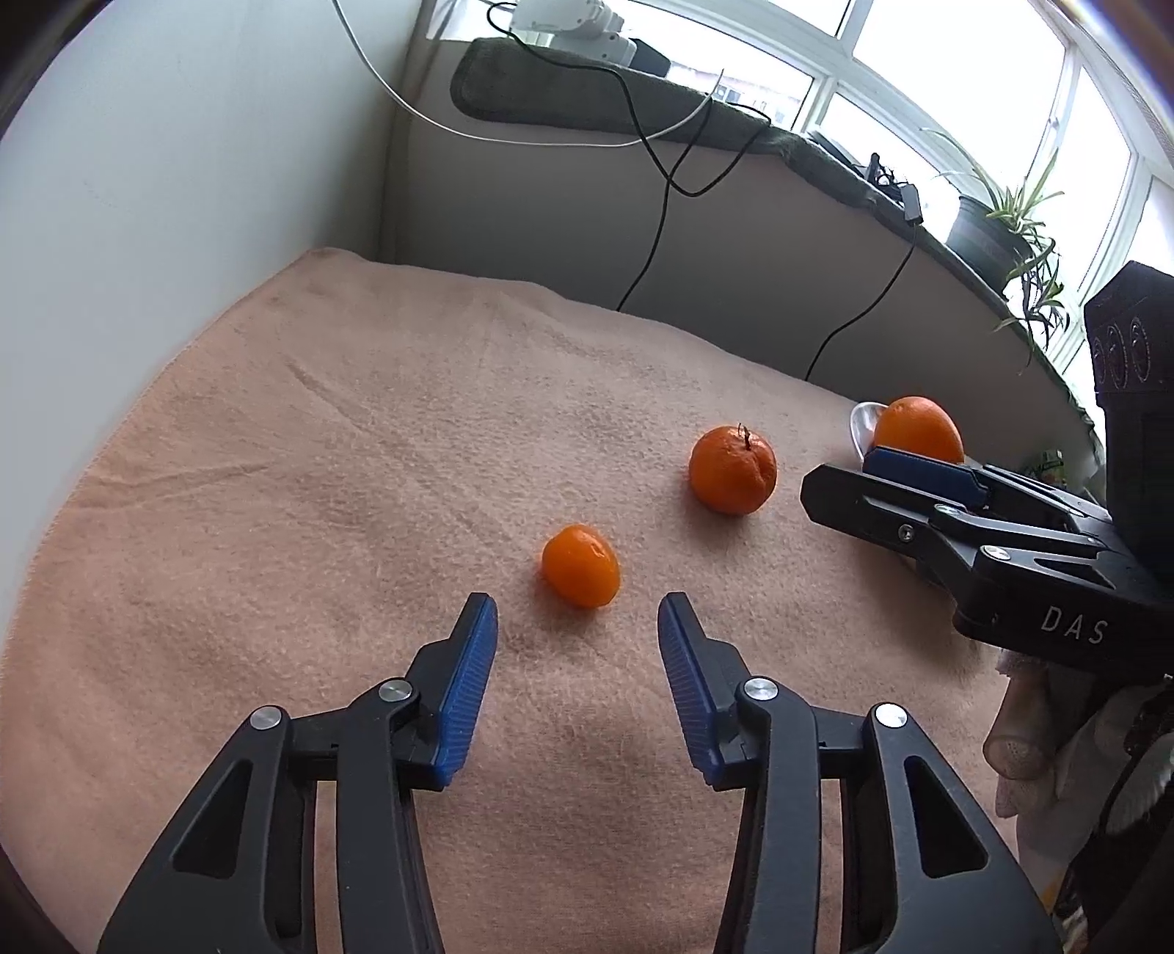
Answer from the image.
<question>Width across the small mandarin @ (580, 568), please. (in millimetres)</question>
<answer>About 28 millimetres, judging by the image.</answer>
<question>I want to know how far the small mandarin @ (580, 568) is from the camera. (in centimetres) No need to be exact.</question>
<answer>I'd say 14 centimetres.</answer>
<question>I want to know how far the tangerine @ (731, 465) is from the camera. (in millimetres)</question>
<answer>Close to 185 millimetres.</answer>
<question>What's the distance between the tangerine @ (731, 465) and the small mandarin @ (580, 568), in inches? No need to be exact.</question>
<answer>Roughly 3 inches in a straight line.</answer>
